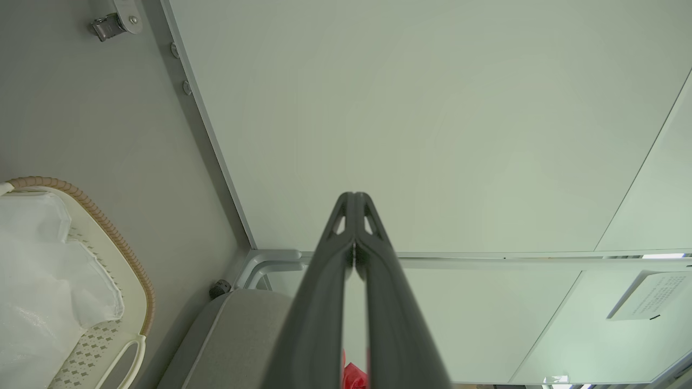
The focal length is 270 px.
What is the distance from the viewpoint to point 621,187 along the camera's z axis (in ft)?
2.268

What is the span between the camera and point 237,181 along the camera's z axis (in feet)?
2.593

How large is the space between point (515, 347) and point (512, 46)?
130.4 centimetres

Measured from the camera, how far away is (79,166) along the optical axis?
1.445ft

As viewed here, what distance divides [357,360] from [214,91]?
54.48 inches

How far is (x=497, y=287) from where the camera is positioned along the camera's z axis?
95.6cm

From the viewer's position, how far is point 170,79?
2.141 feet

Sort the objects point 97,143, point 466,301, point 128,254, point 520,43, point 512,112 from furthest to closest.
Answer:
point 466,301, point 512,112, point 520,43, point 97,143, point 128,254

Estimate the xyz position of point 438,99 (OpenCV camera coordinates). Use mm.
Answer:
(214, -203, 615)

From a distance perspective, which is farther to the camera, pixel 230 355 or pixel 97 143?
pixel 230 355

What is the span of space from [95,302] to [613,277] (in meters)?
1.420

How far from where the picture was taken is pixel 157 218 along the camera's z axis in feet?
2.005

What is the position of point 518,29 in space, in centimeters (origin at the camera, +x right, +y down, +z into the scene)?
(34.5, -31.4, 51.6)

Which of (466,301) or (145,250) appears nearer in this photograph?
(145,250)

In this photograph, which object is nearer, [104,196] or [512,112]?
[104,196]

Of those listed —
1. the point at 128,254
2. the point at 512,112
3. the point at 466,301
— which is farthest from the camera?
the point at 466,301

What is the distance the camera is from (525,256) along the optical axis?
0.877 meters

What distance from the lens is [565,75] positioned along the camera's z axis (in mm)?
551

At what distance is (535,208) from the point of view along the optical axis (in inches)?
29.88

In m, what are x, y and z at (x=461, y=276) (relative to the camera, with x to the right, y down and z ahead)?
(0.410, 0.325, 0.939)

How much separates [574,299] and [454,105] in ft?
3.044

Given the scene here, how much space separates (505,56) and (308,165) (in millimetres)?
528

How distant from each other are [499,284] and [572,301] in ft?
1.024
